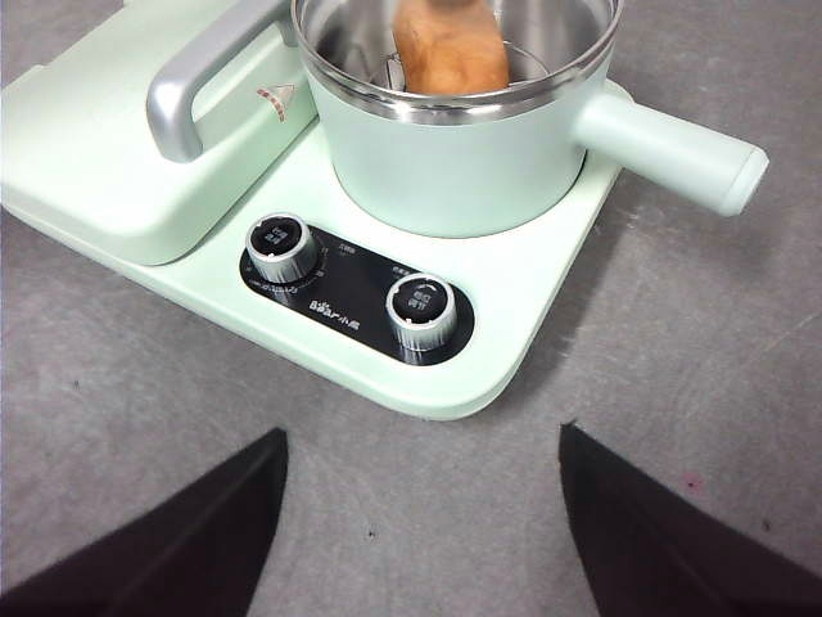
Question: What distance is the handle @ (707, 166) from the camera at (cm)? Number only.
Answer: 25.1

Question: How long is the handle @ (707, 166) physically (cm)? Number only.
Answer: 8.2

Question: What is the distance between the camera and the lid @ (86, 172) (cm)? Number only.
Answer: 31.7

